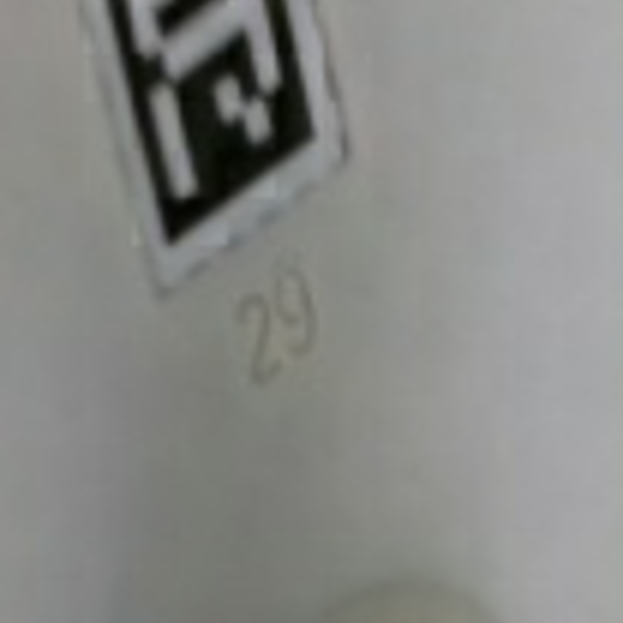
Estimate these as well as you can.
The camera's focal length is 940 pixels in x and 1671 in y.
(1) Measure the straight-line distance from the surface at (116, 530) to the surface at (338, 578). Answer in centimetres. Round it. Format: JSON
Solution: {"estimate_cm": 3}
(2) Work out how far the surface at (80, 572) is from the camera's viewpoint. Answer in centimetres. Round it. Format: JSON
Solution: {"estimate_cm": 12}
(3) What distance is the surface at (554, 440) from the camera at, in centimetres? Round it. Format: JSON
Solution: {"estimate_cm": 12}
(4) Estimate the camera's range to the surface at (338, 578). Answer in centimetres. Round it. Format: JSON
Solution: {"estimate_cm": 12}
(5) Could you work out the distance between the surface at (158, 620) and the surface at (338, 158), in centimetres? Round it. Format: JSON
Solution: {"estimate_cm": 4}
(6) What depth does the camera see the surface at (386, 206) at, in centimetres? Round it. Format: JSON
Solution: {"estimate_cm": 12}
